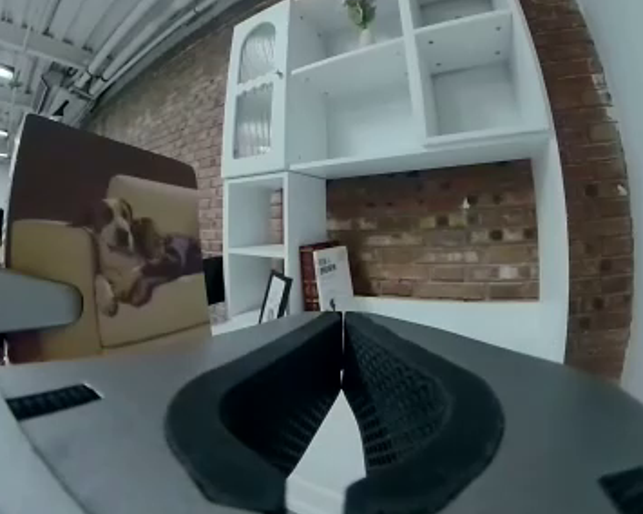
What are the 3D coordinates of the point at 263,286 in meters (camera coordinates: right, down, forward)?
(-0.229, 0.122, 1.111)

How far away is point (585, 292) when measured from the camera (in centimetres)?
65.5

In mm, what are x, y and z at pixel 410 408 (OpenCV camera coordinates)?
(25, 46, 79)

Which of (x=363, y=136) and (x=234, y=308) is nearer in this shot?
(x=363, y=136)

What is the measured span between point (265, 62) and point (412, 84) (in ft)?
1.82

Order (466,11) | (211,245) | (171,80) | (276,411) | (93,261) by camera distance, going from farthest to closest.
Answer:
(171,80) → (211,245) → (466,11) → (93,261) → (276,411)

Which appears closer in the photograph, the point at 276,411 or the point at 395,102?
the point at 276,411

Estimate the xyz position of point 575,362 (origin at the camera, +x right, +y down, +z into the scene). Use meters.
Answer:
(0.790, 0.397, 0.694)

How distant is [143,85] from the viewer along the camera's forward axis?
1968 millimetres

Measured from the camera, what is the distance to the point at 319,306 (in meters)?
0.85

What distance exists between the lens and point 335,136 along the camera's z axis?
37.09 inches

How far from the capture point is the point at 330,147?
960 millimetres

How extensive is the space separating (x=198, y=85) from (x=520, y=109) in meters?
1.82

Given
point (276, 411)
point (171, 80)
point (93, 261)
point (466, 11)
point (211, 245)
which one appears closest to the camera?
point (276, 411)

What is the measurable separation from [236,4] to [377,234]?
174.1cm

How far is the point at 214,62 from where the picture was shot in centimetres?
139.3

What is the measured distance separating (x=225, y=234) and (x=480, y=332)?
34.63 inches

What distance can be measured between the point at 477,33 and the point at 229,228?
982 millimetres

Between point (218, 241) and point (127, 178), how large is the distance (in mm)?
1345

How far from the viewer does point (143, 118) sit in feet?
6.39

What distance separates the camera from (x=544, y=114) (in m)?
0.41

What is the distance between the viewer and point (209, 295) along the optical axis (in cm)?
98.6

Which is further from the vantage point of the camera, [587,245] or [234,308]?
[234,308]
